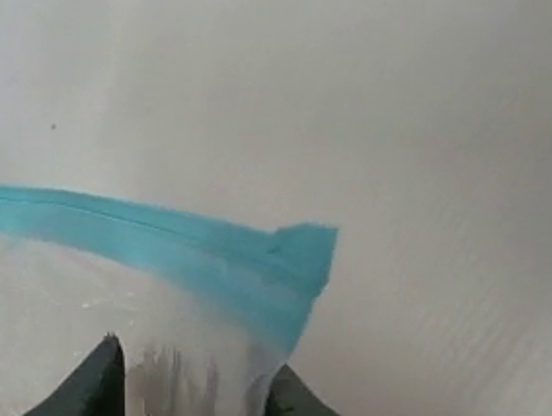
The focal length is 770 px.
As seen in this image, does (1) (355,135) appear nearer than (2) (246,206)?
Yes

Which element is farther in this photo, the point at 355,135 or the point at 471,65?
the point at 355,135

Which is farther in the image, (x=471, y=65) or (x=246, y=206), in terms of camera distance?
(x=246, y=206)

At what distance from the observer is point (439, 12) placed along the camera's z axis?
0.233 m

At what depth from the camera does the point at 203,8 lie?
0.988ft

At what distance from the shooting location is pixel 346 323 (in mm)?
253

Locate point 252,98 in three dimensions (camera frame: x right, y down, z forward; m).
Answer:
(-0.009, -0.039, 0.283)

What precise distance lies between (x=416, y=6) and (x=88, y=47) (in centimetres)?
17.2

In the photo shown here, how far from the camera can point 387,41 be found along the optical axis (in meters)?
0.244

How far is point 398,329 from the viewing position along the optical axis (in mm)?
239

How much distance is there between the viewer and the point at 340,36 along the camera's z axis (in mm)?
257

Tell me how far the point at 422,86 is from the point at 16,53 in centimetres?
24.7

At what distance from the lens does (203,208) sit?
0.985 ft

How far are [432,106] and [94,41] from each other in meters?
0.179

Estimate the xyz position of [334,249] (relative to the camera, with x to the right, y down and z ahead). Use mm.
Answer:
(18, 14, 249)

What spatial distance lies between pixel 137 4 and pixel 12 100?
114mm

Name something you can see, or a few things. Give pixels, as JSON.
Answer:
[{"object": "zipper", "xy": [39, 217]}]

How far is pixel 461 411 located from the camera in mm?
224
